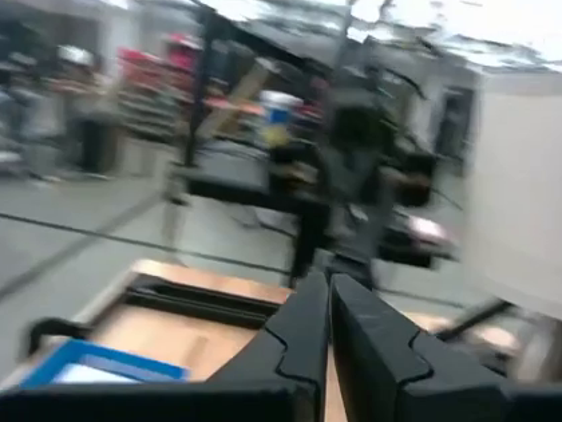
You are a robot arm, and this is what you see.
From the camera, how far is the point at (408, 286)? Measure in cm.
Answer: 280.7 centimetres
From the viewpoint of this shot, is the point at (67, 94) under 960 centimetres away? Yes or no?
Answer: yes
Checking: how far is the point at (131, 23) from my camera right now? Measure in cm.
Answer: 404.2 centimetres
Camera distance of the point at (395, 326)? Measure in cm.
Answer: 7.5 centimetres
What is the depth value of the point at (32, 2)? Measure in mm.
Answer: 3843 millimetres
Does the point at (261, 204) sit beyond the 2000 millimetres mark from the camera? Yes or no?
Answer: no
